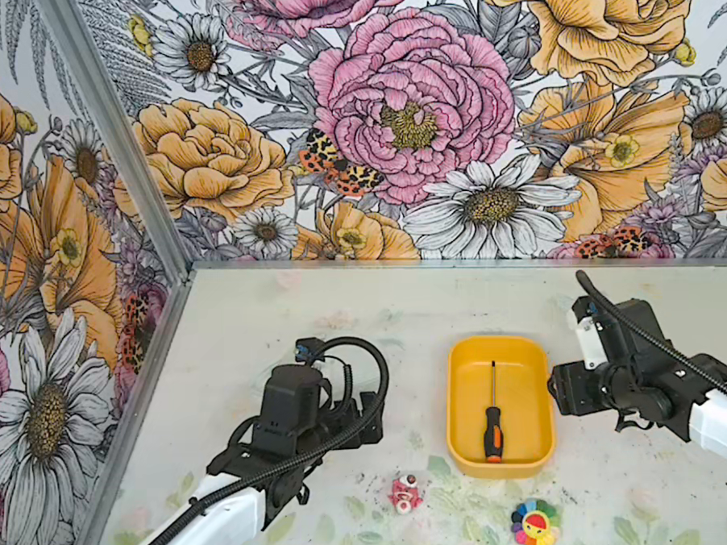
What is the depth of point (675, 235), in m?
1.24
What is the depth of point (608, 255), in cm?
128.1
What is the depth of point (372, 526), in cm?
89.8
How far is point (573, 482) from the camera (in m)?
0.94
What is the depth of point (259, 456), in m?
0.63
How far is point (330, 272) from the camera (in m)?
1.25
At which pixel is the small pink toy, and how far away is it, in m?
(405, 497), 0.880 m
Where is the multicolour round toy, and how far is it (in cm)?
(535, 522), 88.0 cm
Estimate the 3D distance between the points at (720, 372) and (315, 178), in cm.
79.6
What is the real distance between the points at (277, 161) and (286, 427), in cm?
60.8
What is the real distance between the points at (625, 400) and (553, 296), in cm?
51.3
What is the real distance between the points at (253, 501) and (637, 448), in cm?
63.3
